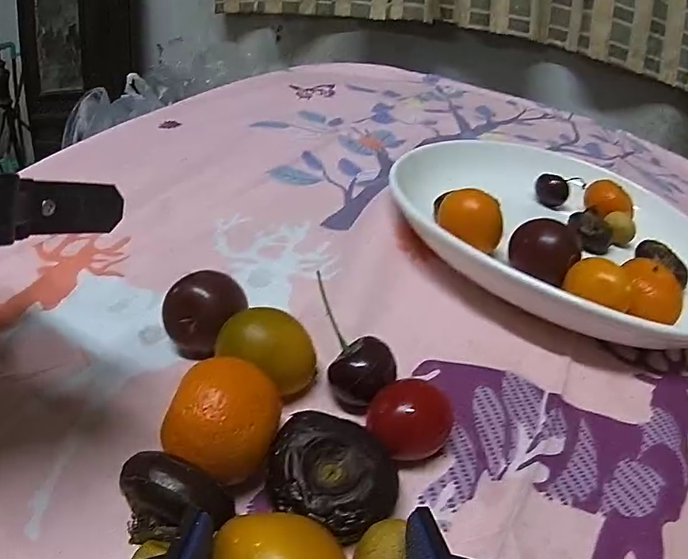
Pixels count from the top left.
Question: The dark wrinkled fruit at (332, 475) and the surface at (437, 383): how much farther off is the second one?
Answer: About 6.2cm.

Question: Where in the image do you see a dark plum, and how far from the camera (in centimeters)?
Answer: (203, 306), 20.4cm

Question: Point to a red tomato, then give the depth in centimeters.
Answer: (411, 417), 16.5cm

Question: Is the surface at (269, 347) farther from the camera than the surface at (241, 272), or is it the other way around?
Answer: The surface at (241, 272).

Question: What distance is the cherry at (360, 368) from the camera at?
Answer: About 18.5cm.

